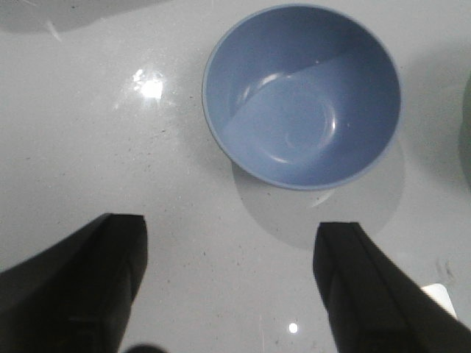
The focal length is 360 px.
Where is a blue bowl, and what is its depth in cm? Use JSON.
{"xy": [302, 88], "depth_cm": 30.2}
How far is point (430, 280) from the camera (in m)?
0.26
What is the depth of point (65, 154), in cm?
29.3
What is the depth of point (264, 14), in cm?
26.2
